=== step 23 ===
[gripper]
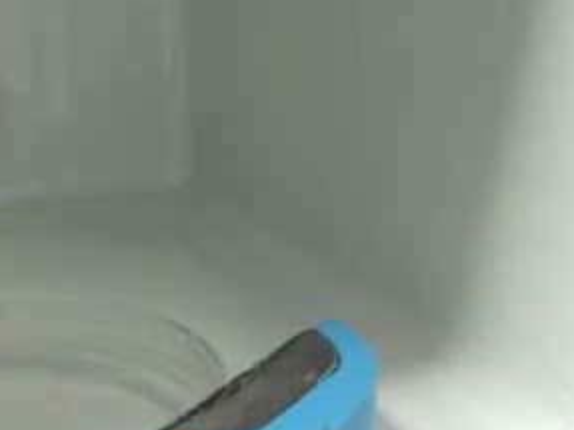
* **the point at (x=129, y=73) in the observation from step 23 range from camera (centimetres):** 34.5
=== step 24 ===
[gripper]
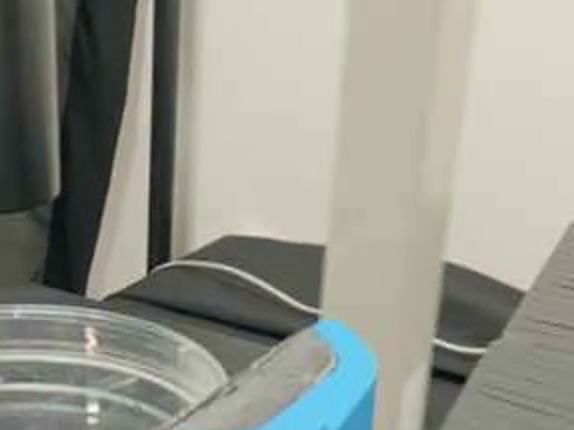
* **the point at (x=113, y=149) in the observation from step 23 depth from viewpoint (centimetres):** 34.8
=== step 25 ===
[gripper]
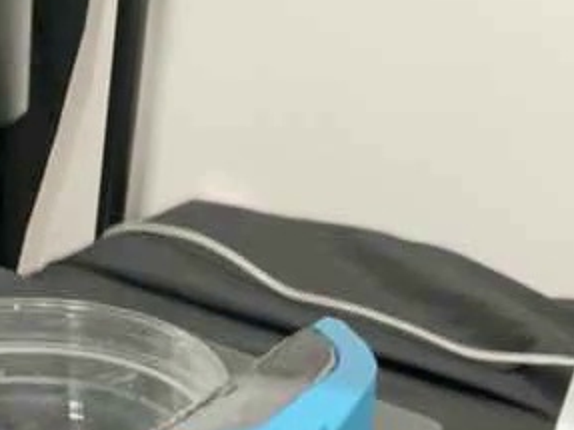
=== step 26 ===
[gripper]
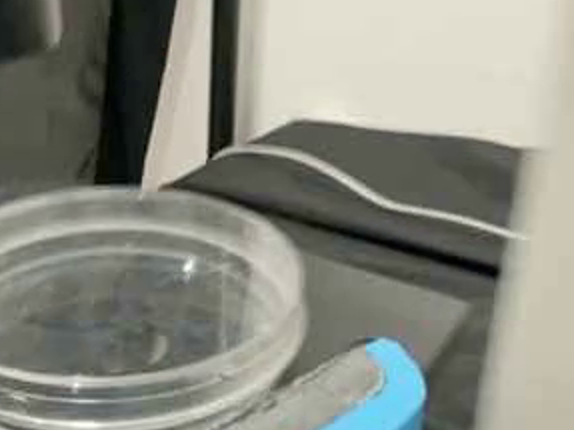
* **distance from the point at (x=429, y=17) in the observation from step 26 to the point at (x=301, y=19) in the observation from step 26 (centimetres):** 13.3
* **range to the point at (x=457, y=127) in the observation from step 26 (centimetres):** 84.5
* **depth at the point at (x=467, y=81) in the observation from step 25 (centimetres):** 78.7
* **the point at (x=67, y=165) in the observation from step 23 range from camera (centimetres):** 34.4
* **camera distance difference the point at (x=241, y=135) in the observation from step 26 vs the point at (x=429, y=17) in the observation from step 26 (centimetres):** 13.7
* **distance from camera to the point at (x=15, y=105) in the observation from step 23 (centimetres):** 33.4
